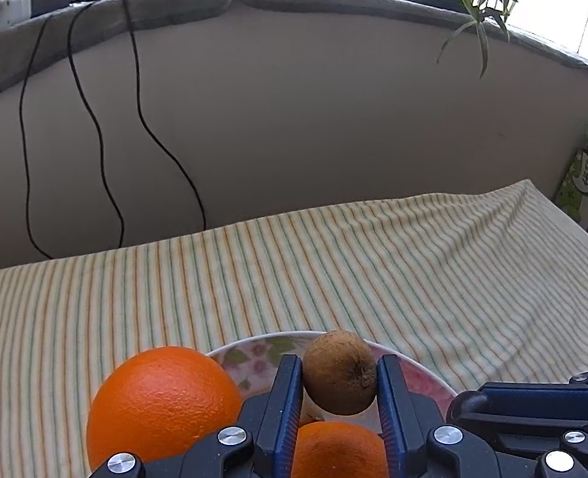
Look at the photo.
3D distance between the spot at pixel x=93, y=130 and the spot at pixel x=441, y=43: 43.1 centimeters
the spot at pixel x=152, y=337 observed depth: 22.0 centimeters
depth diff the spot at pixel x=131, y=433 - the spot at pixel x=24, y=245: -28.4 centimeters
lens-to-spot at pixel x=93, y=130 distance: 34.4 centimeters
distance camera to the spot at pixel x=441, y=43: 40.8 centimeters
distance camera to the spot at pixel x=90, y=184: 37.7 centimeters
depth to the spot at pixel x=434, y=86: 44.9 centimeters
